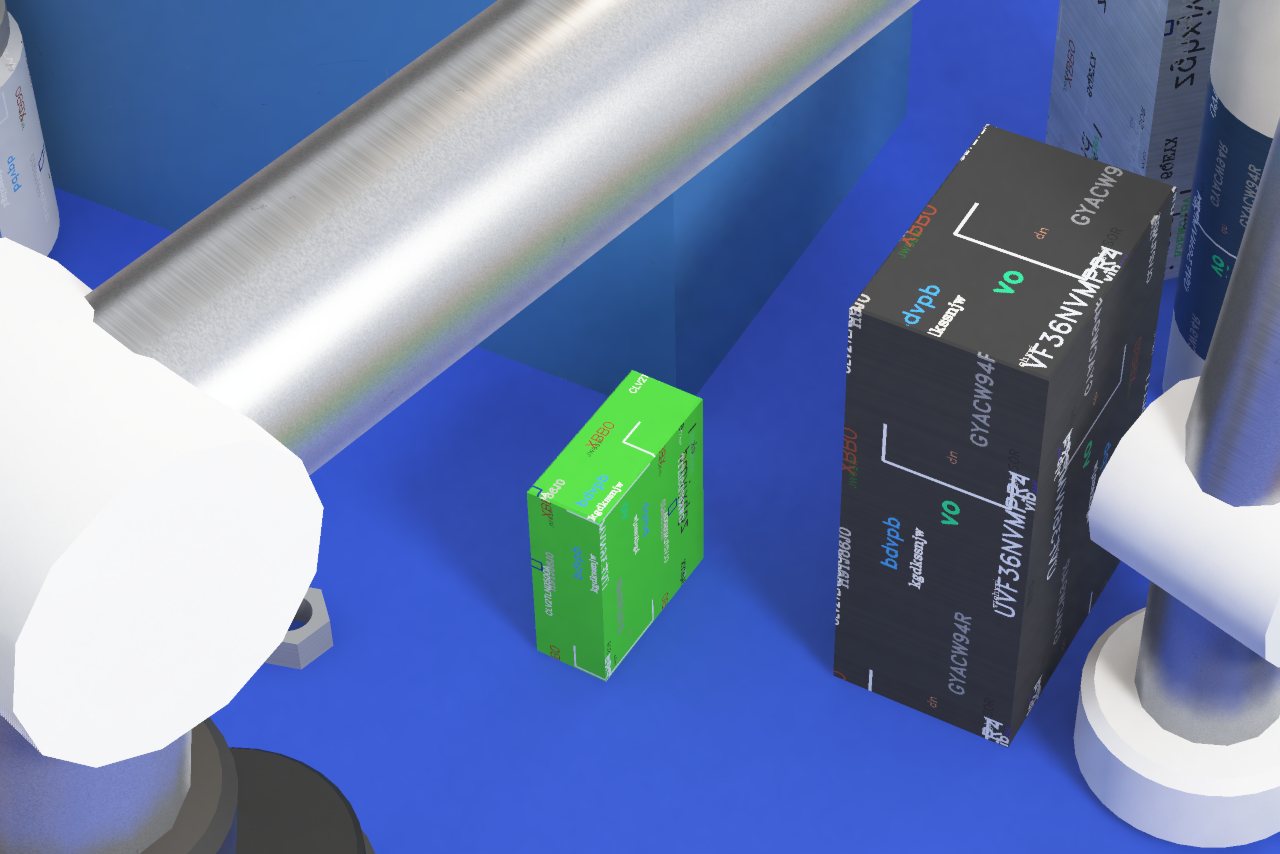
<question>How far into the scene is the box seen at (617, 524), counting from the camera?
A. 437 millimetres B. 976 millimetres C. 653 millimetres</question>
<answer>B.</answer>
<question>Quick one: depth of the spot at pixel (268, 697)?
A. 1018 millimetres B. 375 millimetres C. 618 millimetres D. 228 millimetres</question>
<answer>A.</answer>
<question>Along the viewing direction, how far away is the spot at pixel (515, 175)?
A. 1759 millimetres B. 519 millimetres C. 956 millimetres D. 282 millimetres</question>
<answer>B.</answer>
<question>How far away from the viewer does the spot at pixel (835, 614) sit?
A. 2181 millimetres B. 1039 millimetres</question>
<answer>B.</answer>
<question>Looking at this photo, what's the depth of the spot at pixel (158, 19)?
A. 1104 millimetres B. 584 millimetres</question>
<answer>A.</answer>
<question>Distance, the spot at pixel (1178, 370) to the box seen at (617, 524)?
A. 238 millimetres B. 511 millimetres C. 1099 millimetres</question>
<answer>A.</answer>
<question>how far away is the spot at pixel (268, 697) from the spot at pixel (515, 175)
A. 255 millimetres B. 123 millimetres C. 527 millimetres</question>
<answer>C.</answer>
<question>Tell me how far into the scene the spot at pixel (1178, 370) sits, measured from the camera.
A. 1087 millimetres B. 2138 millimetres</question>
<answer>A.</answer>
